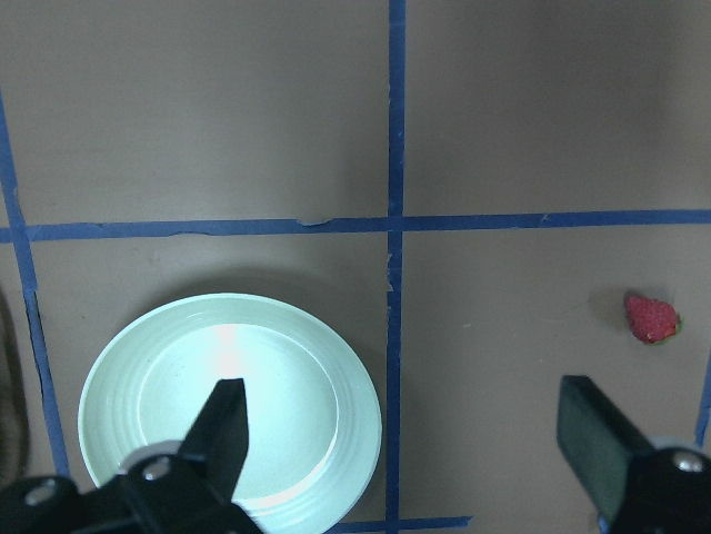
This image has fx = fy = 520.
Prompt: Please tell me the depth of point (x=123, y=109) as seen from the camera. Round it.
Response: 0.31 m

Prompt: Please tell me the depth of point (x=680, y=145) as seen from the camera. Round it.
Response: 0.34 m

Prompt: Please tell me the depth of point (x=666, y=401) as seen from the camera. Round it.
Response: 0.39 m

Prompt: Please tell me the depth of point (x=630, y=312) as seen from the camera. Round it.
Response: 0.36 m

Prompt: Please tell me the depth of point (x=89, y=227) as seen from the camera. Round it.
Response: 0.33 m

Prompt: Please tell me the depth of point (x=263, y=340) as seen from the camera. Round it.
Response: 0.35 m

